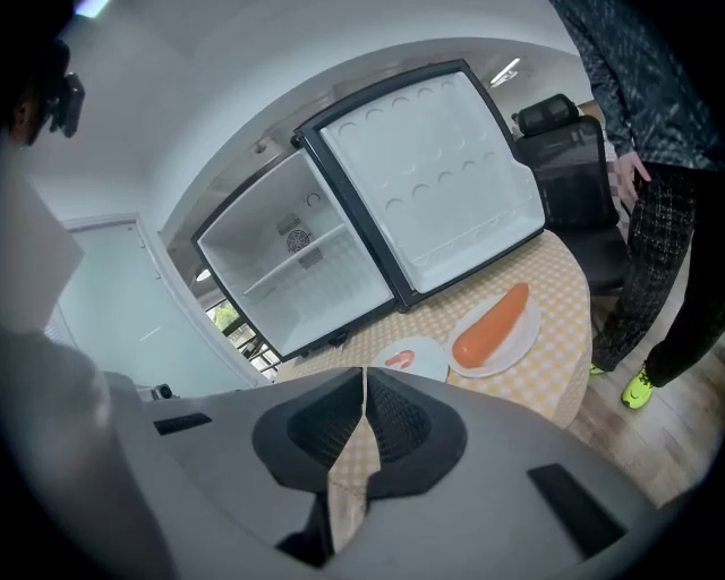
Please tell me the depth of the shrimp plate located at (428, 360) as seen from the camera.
26.0 centimetres
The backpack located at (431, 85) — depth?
I can't spot any backpack.
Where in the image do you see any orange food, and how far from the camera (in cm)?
(494, 324), 20.4 centimetres
